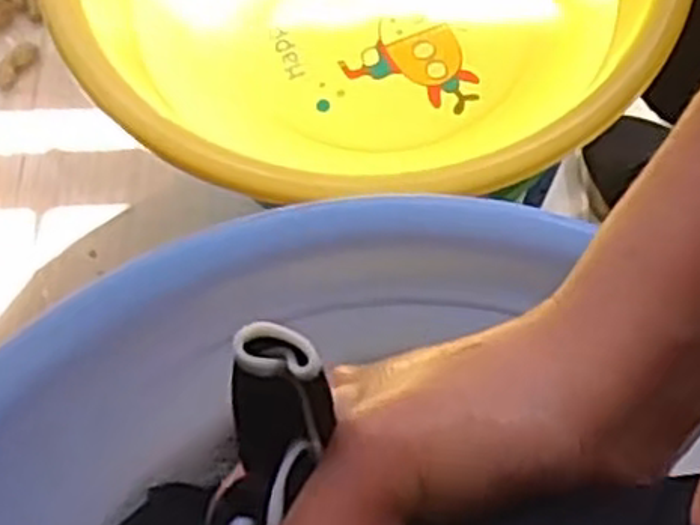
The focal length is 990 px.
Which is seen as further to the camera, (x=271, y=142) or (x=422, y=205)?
(x=271, y=142)

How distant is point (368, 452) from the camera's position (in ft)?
0.72

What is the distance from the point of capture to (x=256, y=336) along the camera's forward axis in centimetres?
22.2

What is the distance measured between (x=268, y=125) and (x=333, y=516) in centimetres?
38.5

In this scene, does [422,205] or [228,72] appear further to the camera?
[228,72]

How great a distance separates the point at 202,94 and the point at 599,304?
1.247 ft

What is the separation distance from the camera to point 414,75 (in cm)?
58.6

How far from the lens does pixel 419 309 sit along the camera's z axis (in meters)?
0.43

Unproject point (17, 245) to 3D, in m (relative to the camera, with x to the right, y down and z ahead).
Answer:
(-0.258, -0.016, 0.822)

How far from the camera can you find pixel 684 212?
236 mm

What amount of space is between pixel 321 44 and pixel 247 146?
82 millimetres

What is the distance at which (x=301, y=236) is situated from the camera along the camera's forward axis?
1.279ft

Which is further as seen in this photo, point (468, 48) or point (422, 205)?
point (468, 48)

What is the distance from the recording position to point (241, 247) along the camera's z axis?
39.0 centimetres

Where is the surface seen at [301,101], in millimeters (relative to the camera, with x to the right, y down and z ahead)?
(-28, -96, 586)

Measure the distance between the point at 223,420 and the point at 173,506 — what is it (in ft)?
0.13

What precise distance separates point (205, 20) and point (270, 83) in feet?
0.19

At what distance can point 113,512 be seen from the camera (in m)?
0.46

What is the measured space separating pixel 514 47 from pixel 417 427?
1.312 ft

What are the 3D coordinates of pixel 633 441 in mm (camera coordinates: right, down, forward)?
(67, 42, 234)

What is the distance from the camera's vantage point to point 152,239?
821 mm
